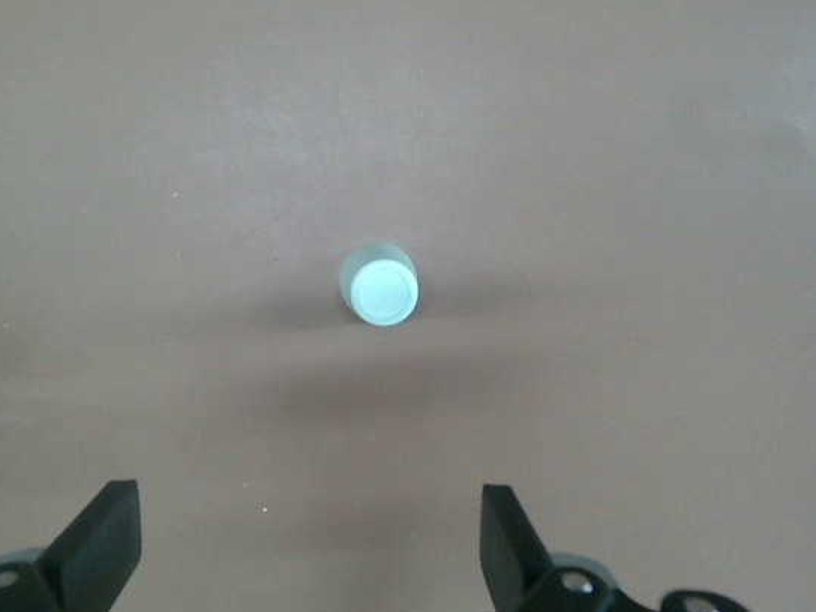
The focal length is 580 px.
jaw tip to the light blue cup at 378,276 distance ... 31 cm.
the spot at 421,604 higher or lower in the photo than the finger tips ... Lower.
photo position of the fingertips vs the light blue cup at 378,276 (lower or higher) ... Lower.
